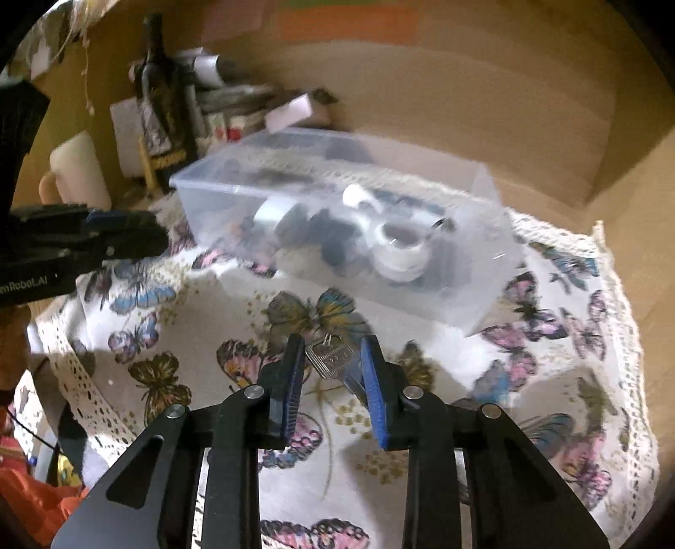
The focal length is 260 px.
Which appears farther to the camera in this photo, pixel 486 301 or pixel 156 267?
pixel 156 267

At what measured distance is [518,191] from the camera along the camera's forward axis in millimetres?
302

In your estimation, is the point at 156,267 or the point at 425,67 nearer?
the point at 156,267

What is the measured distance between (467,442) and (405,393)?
0.027 m

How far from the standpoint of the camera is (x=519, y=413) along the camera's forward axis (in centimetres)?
12.1

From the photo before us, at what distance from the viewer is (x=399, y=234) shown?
0.137m

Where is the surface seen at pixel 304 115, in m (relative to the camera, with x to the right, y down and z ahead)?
(-0.035, -0.216, 0.294)

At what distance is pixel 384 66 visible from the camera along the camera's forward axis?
265 mm

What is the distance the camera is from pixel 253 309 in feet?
0.592

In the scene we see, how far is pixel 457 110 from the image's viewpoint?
270 mm

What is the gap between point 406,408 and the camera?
7.4cm

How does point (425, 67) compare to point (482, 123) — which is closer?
point (425, 67)

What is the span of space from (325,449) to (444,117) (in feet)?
1.285

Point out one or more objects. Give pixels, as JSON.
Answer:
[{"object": "clear plastic box", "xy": [338, 228]}]

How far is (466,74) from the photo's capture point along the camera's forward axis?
0.745 feet

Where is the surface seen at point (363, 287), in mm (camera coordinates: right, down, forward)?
(23, 5, 181)

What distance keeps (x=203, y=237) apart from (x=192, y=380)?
0.128 meters
